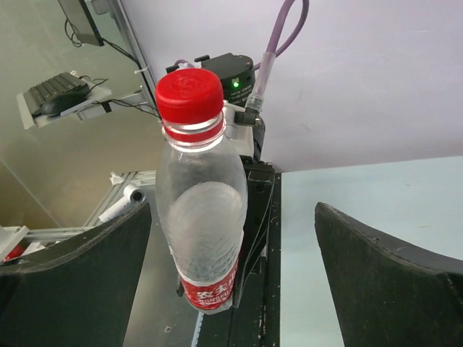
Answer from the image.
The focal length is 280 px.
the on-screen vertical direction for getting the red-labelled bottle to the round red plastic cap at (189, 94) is up
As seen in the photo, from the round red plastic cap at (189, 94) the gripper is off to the right.
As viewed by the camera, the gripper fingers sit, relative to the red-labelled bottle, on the right.
